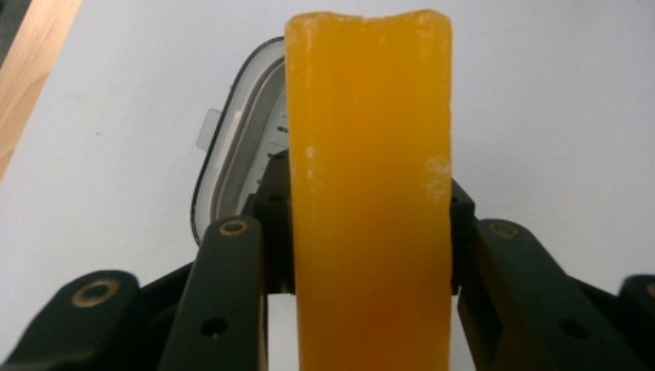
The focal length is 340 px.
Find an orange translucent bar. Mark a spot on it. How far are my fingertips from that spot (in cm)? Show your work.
Where the fingertips would meet: pixel (342, 171), depth: about 10.8 cm
Orange translucent bar: pixel (369, 65), depth: about 7.0 cm
Ahead = object depth - fingertip depth = 7.0 - 10.8 = -3.8 cm
Right of the fingertips: about 0.4 cm
Down from the fingertips: about -2.1 cm
Straight-line distance = sqrt(ahead^2 + right^2 + down^2) = sqrt((-3.8)^2 + 0.4^2 + (-2.1)^2) = 4.4 cm
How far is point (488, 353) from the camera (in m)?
0.069
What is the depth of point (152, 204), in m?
0.229
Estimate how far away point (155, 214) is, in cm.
22.8
